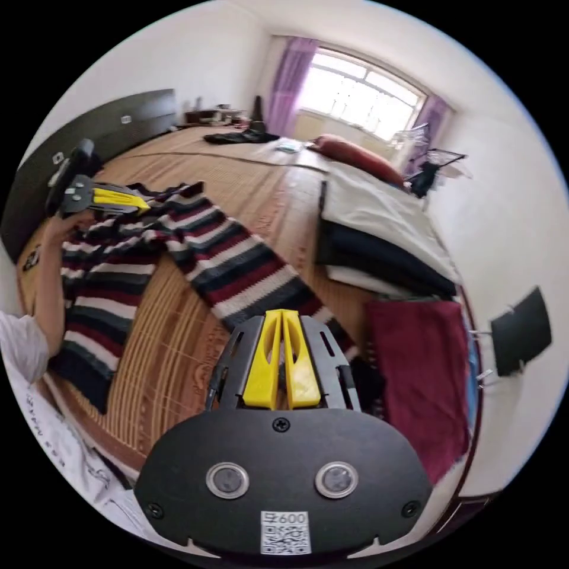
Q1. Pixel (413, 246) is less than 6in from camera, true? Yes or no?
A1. No

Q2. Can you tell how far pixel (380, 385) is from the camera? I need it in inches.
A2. 8.9

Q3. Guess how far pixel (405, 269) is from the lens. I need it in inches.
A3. 13.2

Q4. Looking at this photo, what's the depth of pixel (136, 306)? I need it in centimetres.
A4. 25.7

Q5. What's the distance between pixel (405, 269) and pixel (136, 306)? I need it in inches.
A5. 23.6

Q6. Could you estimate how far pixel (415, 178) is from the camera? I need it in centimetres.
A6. 170.6

